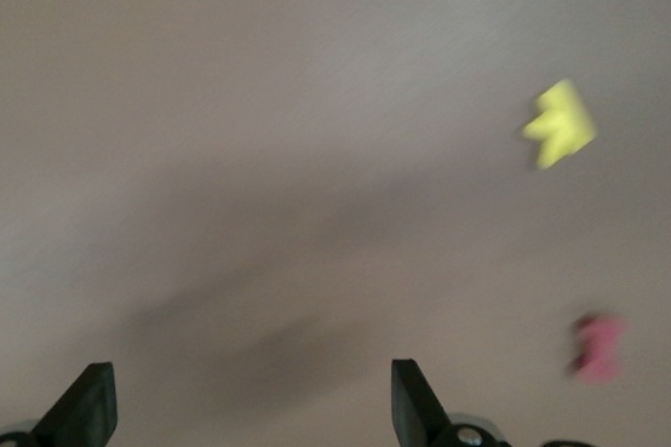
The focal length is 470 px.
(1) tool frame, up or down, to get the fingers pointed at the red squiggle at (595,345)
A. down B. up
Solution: A
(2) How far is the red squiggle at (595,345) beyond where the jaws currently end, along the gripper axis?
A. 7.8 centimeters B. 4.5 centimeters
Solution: A
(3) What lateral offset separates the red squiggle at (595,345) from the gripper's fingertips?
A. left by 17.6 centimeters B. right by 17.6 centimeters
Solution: B
